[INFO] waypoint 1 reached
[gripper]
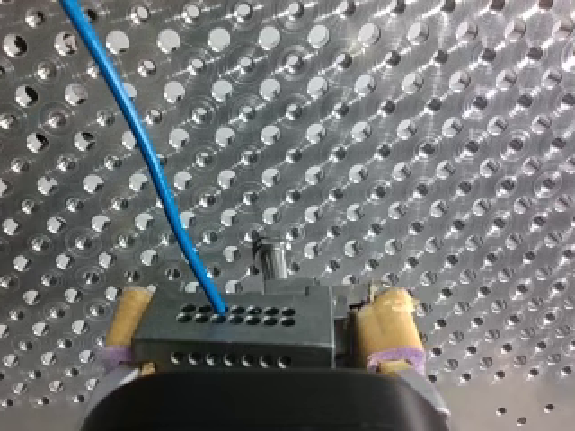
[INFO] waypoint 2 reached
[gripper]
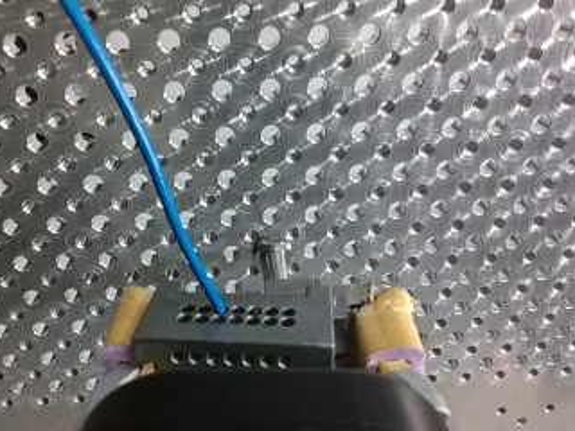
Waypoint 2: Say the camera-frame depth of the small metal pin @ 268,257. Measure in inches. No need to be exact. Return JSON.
{"value_in": 10}
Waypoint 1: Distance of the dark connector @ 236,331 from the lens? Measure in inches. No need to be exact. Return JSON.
{"value_in": 4}
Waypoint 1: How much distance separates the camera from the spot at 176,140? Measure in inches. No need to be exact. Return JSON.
{"value_in": 9}
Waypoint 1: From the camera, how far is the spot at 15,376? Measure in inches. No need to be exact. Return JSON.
{"value_in": 11}
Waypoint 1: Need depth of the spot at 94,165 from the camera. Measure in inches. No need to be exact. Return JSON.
{"value_in": 9}
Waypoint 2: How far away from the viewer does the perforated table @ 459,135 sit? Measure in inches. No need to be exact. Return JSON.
{"value_in": 10}
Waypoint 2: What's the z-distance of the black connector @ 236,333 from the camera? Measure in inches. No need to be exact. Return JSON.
{"value_in": 4}
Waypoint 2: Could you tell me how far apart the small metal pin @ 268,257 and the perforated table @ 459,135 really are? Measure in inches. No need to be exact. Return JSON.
{"value_in": 4}
